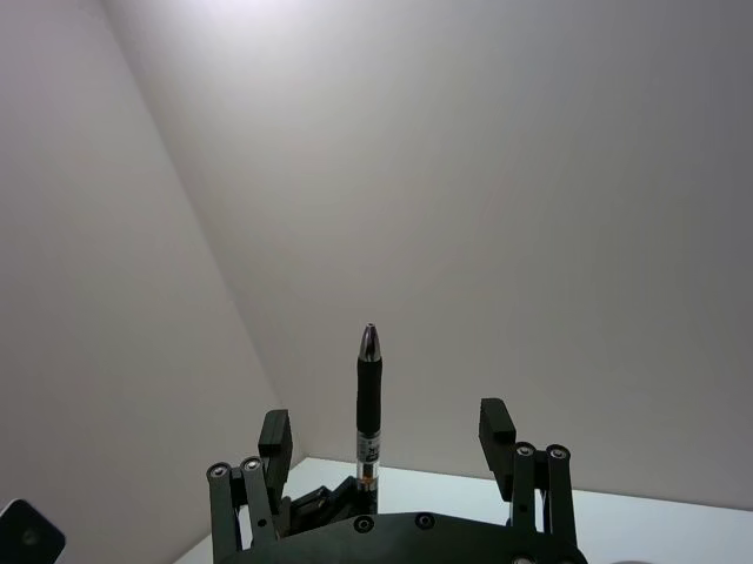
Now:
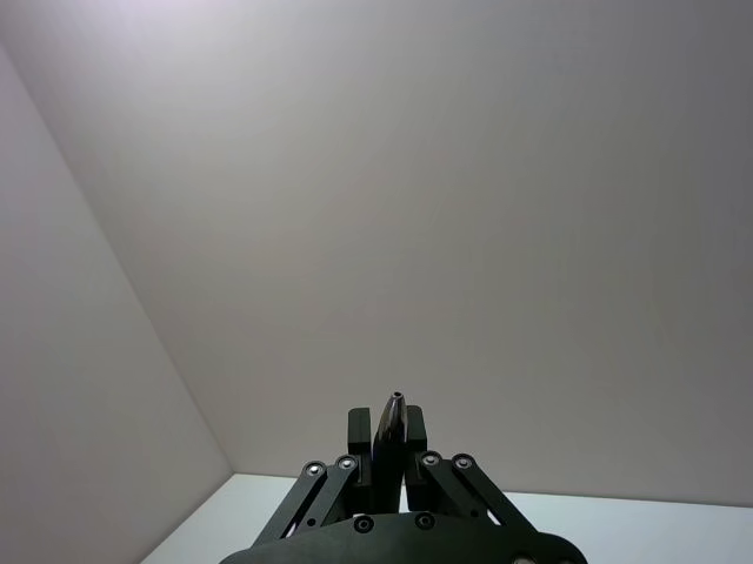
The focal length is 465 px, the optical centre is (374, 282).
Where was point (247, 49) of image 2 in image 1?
[323, 77]
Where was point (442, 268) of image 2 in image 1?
[491, 267]
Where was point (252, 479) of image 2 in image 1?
[319, 463]
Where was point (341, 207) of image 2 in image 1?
[401, 212]
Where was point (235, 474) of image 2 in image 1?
[307, 457]
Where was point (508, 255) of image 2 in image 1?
[551, 255]
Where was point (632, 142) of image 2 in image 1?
[663, 147]
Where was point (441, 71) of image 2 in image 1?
[487, 88]
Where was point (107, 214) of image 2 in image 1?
[208, 220]
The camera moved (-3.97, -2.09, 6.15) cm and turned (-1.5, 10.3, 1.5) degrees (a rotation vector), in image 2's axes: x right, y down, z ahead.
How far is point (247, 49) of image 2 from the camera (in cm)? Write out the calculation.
Same point in image 1: (323, 77)
Lens distortion: small
With the camera's turn undone = (323, 77) rotated by (1.5, -10.3, -1.5) degrees = (229, 57)
Disparity in x = 229 − 247 = -18 px
Pixels from centre = 229 − 374 = -145 px
Depth = (focal length × move right − pixels from centre × move ahead) ÷ disparity = (465 × (-3.97) − (-145) × 6.15) ÷ (-18) = (-1846.05 − (-891.75)) ÷ (-18) = -954.3 ÷ (-18) = 53.0 cm
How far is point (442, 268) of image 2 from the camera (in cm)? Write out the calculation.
Same point in image 1: (491, 267)
Lens distortion: small
With the camera's turn undone = (491, 267) rotated by (1.5, -10.3, -1.5) degrees = (405, 253)
Disparity in x = 405 − 442 = -37 px
Pixels from centre = 405 − 374 = 31 px
Depth = (focal length × move right − pixels from centre × move ahead) ÷ disparity = (465 × (-3.97) − 31 × 6.15) ÷ (-37) = (-1846.05 − 190.65) ÷ (-37) = -2036.7 ÷ (-37) = 55.0 cm
